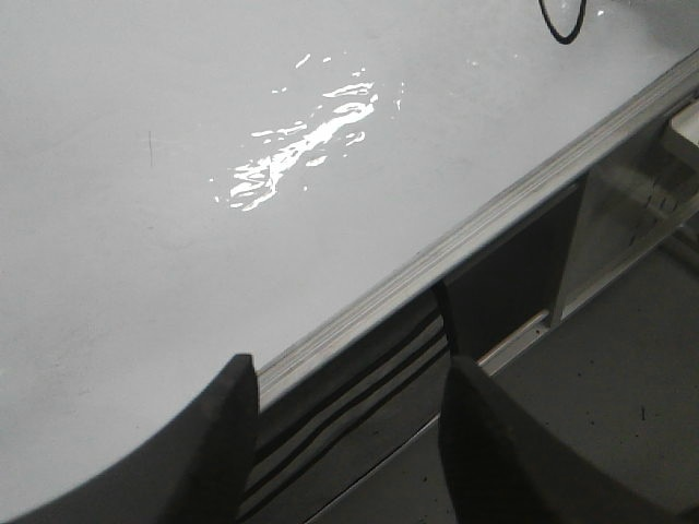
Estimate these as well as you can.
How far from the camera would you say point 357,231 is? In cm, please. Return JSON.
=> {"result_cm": 29.4}
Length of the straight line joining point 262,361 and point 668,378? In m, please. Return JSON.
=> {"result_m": 0.998}
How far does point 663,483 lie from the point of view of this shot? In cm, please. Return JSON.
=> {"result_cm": 93.0}
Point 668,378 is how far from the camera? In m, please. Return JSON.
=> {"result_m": 1.023}
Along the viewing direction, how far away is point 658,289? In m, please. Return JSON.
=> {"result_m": 1.121}
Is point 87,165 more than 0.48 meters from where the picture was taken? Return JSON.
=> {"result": false}
